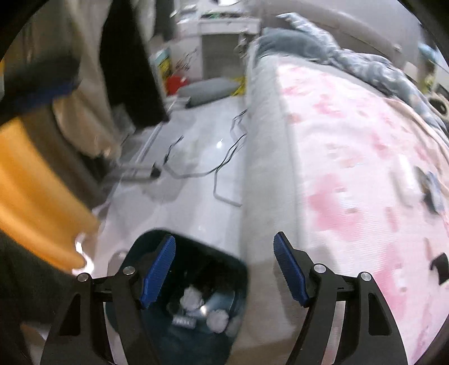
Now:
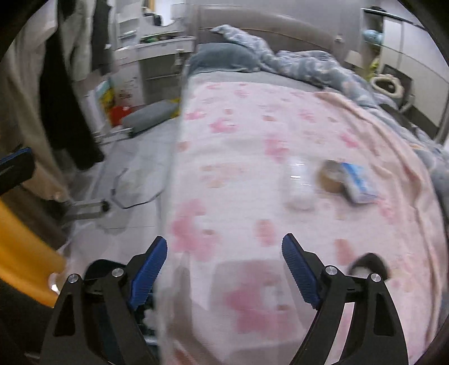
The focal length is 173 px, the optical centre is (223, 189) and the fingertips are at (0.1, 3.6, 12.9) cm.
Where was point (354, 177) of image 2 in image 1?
[436, 187]
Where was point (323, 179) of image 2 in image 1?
[419, 182]
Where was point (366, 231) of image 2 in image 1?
[438, 237]
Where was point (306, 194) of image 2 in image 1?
[416, 192]
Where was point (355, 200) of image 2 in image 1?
[435, 207]
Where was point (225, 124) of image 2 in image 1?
[328, 107]
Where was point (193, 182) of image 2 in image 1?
[321, 156]
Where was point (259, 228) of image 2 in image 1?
[388, 215]
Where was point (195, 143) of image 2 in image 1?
[307, 118]
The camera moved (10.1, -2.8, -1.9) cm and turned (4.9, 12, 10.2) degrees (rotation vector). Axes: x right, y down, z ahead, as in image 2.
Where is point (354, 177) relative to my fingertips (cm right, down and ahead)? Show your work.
Match in image 1: (436, 187)
Lens distortion: too large to triangulate
Estimated depth ≈ 16.6 cm
Right of the camera ≈ 16.0 cm
Down from the camera ≈ -1.5 cm
From the fingertips = (right, down, depth) - fingertips = (16.0, -1.5, 16.6) - (0.1, 3.6, 12.9) = (15.9, -5.1, 3.7) cm
Between the fingers? no
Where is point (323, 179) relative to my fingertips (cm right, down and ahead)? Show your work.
Match in image 1: (419, 182)
Lens distortion: too large to triangulate
Estimated depth ≈ 19.2 cm
Right of the camera ≈ 12.5 cm
Down from the camera ≈ -1.2 cm
From the fingertips = (right, down, depth) - fingertips = (12.5, -1.2, 19.2) - (0.1, 3.6, 12.9) = (12.4, -4.8, 6.3) cm
Between the fingers? no
